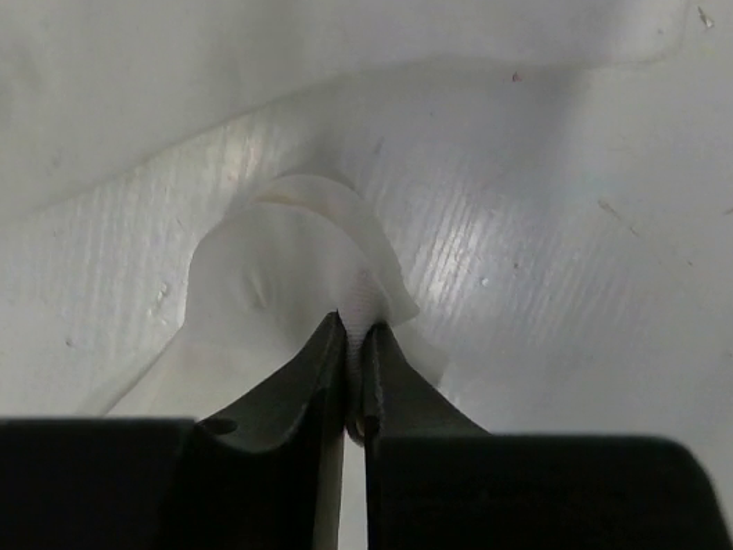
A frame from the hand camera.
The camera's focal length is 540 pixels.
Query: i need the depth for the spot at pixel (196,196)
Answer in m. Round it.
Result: 0.16
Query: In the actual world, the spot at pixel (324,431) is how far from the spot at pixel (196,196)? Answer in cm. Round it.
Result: 9
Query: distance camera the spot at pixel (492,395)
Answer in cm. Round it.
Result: 18
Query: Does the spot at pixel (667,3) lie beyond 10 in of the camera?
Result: No.
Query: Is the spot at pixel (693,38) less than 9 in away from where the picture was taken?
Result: Yes.
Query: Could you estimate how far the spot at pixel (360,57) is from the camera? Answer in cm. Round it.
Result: 15
